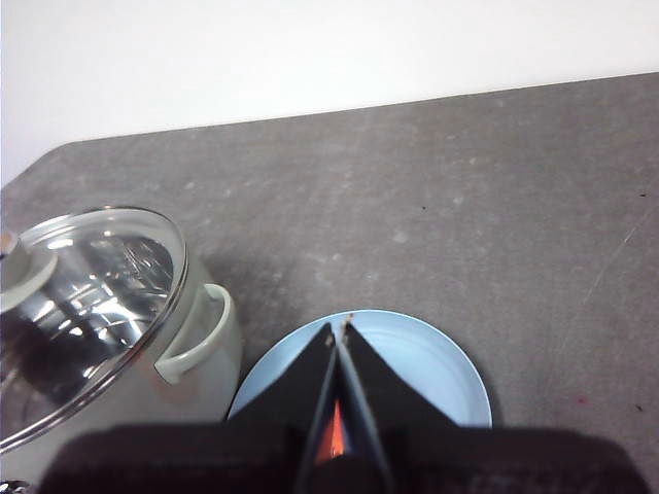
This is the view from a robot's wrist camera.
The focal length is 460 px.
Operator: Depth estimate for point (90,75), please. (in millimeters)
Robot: 860 mm.
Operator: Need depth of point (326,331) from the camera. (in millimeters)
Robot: 120 mm.
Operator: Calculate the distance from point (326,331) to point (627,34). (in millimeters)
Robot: 729 mm.
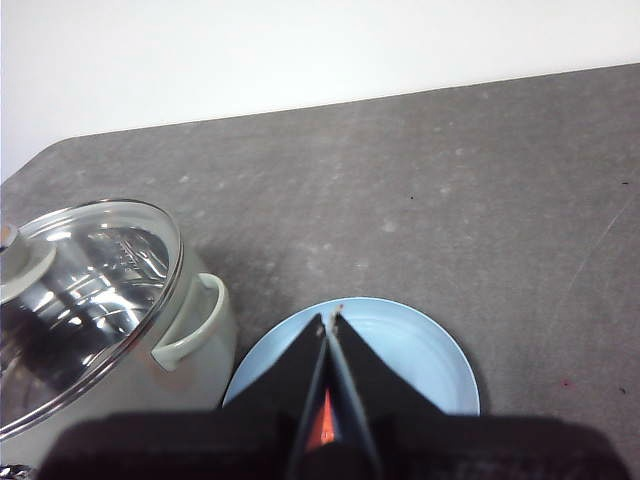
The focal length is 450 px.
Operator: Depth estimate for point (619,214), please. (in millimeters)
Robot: 451 mm.
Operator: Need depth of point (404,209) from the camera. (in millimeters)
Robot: 537 mm.
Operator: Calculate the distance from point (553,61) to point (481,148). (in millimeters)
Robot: 228 mm.
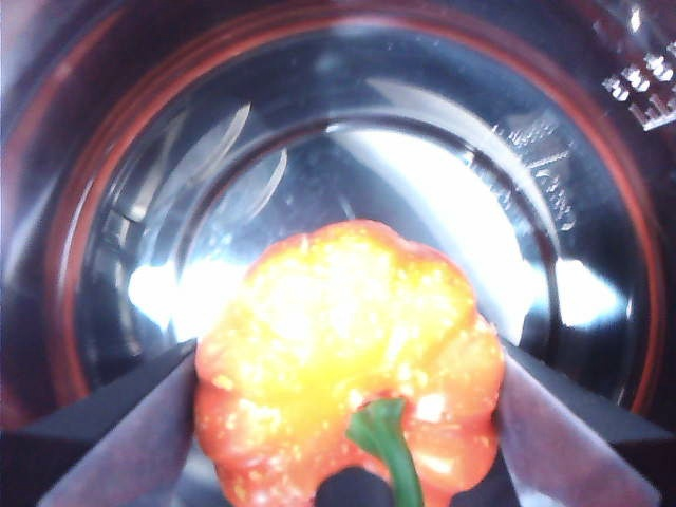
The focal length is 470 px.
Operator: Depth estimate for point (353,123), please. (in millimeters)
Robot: 169 mm.
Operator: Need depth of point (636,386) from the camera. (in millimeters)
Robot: 142 mm.
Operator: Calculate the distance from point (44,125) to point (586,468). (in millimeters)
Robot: 136 mm.
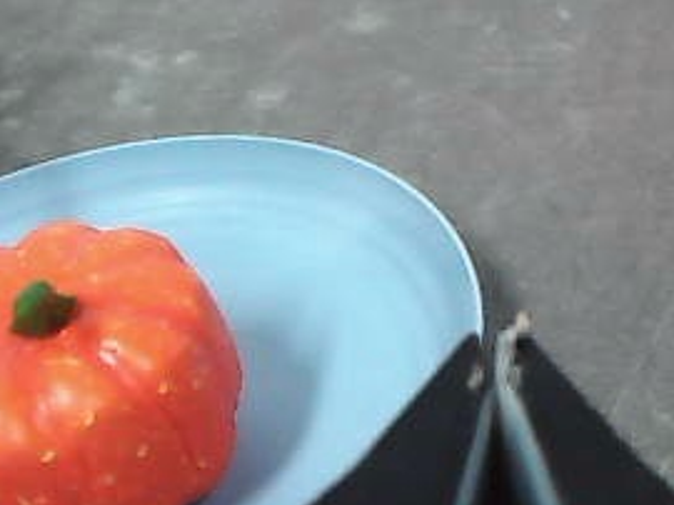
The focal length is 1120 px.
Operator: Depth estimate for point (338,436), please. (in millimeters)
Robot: 289 mm.
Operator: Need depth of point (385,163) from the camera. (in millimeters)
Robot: 386 mm.
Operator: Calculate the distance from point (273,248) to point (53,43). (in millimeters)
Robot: 204 mm.
